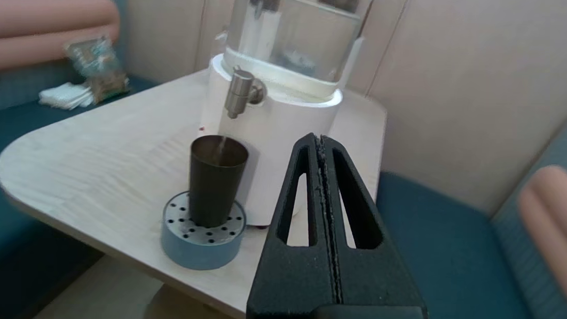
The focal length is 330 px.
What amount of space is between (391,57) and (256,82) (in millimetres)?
1031

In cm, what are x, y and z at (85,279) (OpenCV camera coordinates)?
(-69.2, 42.0, 115.9)

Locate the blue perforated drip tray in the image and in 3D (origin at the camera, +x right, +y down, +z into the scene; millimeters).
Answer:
[202,239], at (-109, 108, 450)

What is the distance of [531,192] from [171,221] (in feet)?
4.24

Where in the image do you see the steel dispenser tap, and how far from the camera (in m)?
[241,91], 0.397 m

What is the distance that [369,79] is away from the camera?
4.446ft

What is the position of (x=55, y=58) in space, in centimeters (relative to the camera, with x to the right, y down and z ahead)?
(-83.2, -37.0, 121.2)

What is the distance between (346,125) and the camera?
1.06m

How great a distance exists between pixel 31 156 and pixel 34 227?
37.4 cm

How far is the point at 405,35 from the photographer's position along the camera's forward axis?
1.25 m

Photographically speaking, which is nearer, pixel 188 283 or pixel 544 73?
pixel 188 283

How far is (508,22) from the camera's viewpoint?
45.21 inches

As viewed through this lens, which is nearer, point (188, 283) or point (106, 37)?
point (188, 283)

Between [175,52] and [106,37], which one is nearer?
[106,37]

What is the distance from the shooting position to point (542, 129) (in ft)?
4.16

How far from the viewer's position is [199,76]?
105.8cm

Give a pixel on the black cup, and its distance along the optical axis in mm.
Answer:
(215,184), 429 mm

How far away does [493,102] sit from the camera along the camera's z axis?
4.169 ft

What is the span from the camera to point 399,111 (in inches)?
54.32

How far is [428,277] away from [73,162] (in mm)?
997
